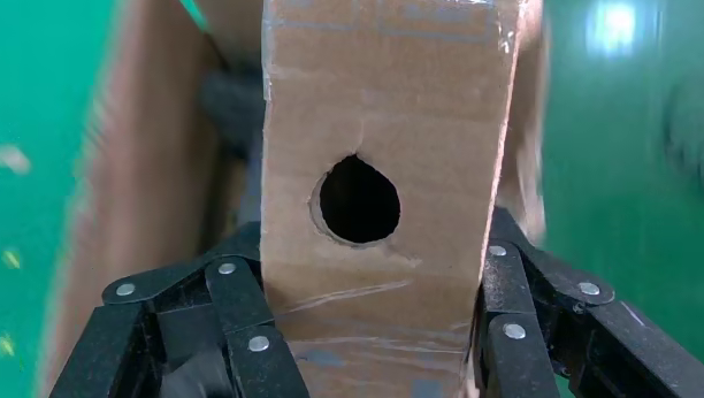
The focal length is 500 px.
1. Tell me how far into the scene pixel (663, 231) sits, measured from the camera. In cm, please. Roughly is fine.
around 54 centimeters
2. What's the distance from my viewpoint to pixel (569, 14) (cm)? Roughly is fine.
around 52 centimeters
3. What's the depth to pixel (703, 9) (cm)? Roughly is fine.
around 53 centimeters
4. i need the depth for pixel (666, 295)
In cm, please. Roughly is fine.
around 54 centimeters
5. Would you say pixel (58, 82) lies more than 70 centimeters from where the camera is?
no
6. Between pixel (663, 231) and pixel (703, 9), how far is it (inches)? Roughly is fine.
around 10 inches
